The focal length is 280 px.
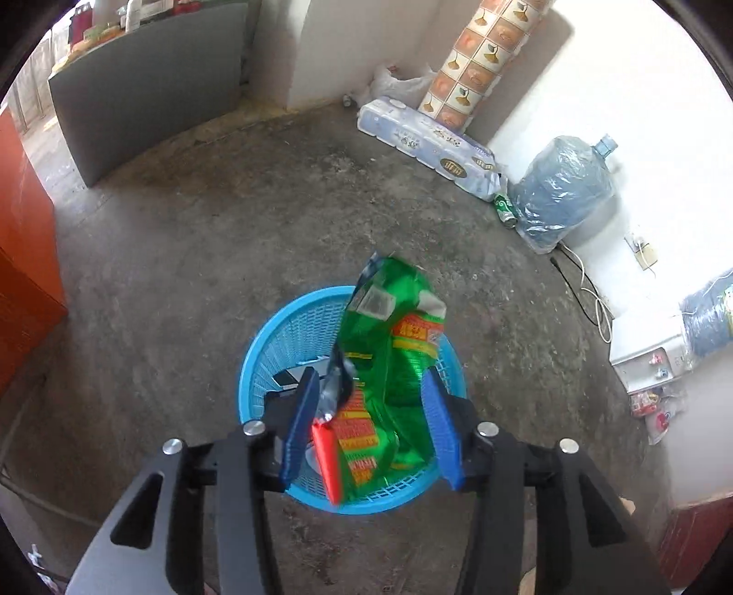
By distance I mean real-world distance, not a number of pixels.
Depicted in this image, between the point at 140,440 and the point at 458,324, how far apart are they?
2.302ft

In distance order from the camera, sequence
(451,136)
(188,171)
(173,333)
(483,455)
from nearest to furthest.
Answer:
1. (483,455)
2. (173,333)
3. (188,171)
4. (451,136)

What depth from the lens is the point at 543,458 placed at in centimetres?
6.6

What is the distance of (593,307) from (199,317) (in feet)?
4.277

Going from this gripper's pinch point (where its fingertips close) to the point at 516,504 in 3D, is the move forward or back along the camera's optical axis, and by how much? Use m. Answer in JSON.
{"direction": "back", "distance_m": 0.083}

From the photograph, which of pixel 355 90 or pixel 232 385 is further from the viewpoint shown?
pixel 355 90

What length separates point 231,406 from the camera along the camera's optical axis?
42.1 cm

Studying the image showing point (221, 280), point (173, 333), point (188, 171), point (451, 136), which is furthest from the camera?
point (451, 136)

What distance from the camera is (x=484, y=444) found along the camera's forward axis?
2.84 inches

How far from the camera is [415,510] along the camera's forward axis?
43.4 cm

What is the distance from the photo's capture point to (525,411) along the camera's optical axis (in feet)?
1.946

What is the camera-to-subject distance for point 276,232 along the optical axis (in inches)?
22.45

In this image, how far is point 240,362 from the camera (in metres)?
0.454

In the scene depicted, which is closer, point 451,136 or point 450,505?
point 450,505

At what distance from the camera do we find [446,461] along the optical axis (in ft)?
0.252

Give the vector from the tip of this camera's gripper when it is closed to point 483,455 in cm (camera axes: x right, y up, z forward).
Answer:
(3.5, -0.9, -6.0)

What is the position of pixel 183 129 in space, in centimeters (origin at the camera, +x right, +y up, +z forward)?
(-55.7, 54.2, 59.2)

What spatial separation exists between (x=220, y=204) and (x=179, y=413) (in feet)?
1.482

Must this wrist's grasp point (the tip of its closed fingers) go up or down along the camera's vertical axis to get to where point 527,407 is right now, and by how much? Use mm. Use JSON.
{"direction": "down", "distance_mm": 218}

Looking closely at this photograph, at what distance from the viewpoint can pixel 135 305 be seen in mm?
418

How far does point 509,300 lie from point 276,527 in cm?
76.1

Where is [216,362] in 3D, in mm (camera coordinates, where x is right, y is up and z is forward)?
(-264, -96, 439)

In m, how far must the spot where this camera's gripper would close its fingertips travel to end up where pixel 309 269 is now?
0.460

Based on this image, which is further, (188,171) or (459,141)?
(459,141)

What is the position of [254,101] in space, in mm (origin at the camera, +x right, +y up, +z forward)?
(-392, 719, 732)

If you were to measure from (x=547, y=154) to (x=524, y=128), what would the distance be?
235mm

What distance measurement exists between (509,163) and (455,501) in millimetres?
1151
